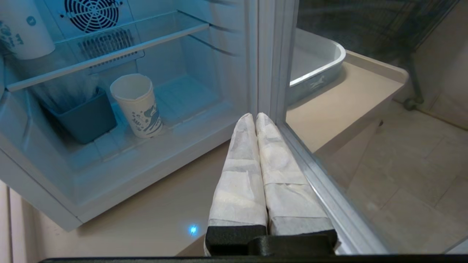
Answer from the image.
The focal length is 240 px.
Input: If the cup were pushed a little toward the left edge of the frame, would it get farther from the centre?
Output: Yes
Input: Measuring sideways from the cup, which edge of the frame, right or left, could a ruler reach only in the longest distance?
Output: Right
